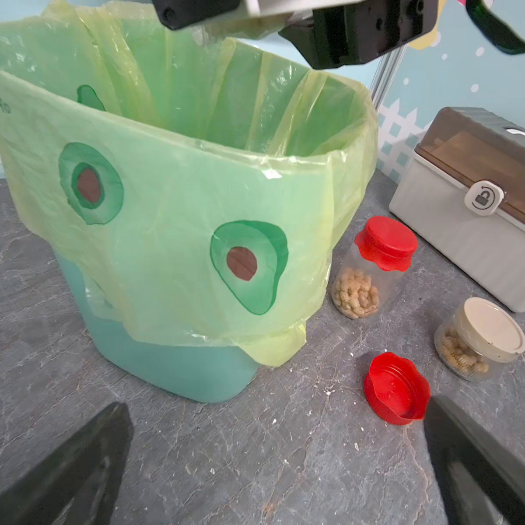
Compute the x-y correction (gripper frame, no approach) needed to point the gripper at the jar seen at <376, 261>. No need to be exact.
5 inches right and 3 inches down
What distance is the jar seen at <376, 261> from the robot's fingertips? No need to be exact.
11 inches
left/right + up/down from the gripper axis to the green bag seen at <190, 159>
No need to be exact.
1 inch to the left and 3 inches up
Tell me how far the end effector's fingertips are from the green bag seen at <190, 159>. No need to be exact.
4 inches
